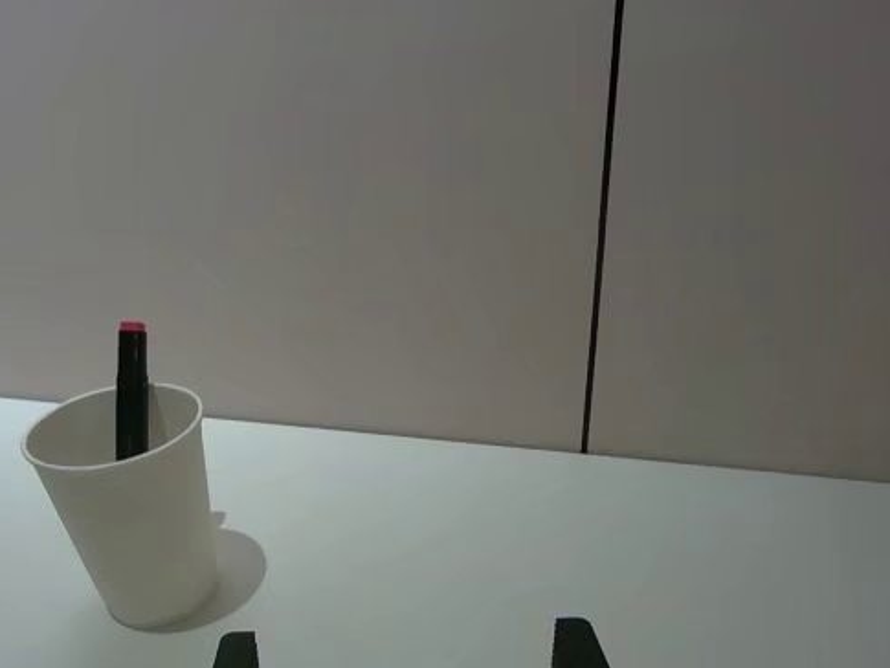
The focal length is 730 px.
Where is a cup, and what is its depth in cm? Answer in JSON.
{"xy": [136, 518], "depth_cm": 35.1}
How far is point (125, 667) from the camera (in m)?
0.378
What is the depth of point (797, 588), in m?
0.406
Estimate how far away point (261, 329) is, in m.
0.551
